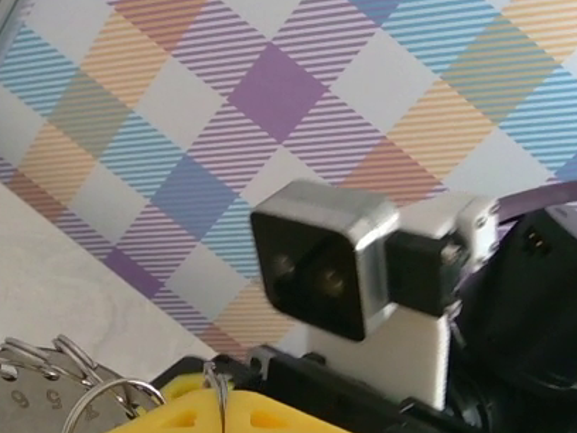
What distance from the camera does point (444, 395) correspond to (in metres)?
0.217

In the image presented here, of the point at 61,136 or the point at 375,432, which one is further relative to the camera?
the point at 61,136

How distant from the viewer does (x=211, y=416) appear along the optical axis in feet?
0.263

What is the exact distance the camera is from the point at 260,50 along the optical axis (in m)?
0.659

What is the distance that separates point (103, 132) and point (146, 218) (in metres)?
0.129

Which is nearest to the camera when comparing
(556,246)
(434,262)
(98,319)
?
(434,262)

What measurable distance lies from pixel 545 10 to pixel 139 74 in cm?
46.3

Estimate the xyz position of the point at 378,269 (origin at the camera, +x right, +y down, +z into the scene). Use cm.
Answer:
(2.6, 1.5, 16.7)

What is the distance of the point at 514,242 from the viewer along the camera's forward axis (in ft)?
0.733

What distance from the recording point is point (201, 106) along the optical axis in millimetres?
687

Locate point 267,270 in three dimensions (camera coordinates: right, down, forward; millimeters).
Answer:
(-7, 18, 186)

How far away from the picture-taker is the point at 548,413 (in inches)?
9.18

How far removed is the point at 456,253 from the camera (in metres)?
0.169

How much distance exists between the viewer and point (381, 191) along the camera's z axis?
0.708m

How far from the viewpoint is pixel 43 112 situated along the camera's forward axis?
706 mm

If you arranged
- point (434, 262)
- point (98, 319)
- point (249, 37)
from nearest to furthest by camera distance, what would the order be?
point (434, 262) < point (98, 319) < point (249, 37)

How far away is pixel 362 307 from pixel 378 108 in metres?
0.533

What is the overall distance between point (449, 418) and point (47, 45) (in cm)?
67.2

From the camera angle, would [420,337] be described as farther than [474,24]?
No

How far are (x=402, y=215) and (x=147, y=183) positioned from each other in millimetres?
601

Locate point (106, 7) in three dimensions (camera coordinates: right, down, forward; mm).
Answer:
(-221, -255, 653)

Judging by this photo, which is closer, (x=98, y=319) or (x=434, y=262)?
(x=434, y=262)

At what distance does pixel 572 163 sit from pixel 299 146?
313 millimetres
